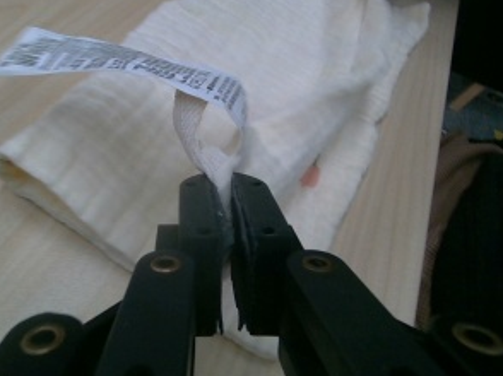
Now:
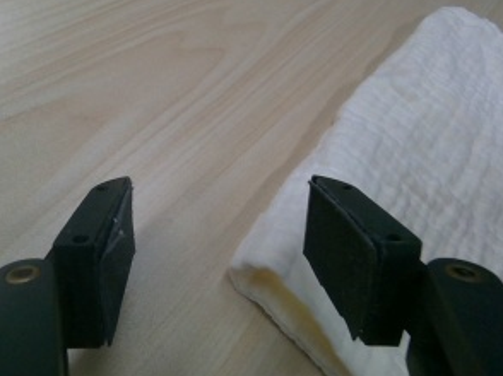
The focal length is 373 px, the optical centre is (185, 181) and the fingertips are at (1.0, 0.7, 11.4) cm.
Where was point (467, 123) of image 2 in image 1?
[257, 27]
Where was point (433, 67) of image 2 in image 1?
out of view
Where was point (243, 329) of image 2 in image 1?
[18, 222]
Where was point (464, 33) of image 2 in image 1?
out of view
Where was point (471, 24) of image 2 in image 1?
out of view
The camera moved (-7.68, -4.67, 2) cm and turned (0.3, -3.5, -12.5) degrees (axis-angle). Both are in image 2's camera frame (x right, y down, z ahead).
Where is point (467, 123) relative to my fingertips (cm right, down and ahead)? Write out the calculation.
Same point in image 1: (257, 27)
Lens distortion: small
Without the rotation = (257, 27) rotated by (-0.3, 3.5, 12.5) degrees = (313, 49)
Shift in x = 313 − 467 = -154 px
Pixels from centre = 313 − 185 = 128 px
Depth = (focal length × move right − pixels from centre × move ahead) / shift = (373 × (-7.68) − 128 × 2) / (-154) = (-2864.64 − 256) / (-154) = -3120.64 / (-154) = 20.3 cm
Right of the camera ≈ 15.6 cm
Down from the camera ≈ -3.2 cm
From the fingertips = (right, down, depth) − fingertips = (15.6, -3.2, 20.3) − (1.0, 0.7, 11.4) = (14.6, -3.9, 8.9) cm
Is that point where the fingertips would close? no
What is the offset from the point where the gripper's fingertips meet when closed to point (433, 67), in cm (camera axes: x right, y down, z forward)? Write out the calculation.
Same point in image 1: out of view, so can't triangulate
Estimated depth ≈ 21.1 cm
Right of the camera ≈ 14.2 cm
Down from the camera ≈ -6.5 cm
From the fingertips = (right, down, depth) − fingertips = (14.2, -6.5, 21.1) − (1.0, 0.7, 11.4) = (13.2, -7.2, 9.7) cm
Is that point where the fingertips would close? no
